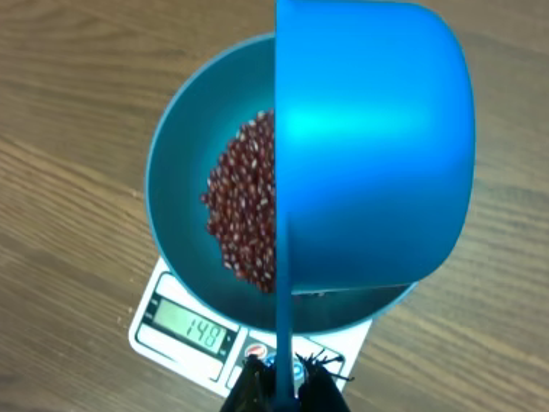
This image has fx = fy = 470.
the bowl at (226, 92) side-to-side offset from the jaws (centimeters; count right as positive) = -4.6
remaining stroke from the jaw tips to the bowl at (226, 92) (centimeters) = 22.2
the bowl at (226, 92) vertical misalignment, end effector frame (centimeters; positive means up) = 2.0
